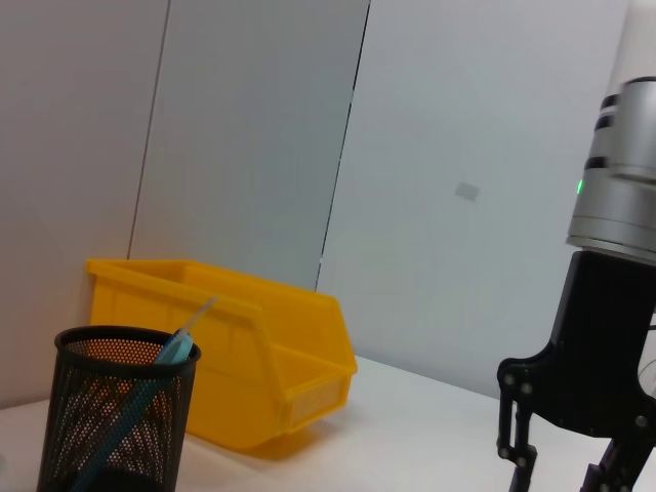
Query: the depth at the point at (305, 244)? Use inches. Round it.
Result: 34 in
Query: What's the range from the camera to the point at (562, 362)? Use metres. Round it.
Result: 0.32 m
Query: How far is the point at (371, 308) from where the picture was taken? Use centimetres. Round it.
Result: 89 cm
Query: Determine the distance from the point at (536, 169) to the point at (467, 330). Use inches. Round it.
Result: 9 in
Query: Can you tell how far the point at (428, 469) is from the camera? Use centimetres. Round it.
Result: 53 cm
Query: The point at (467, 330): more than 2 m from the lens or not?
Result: No
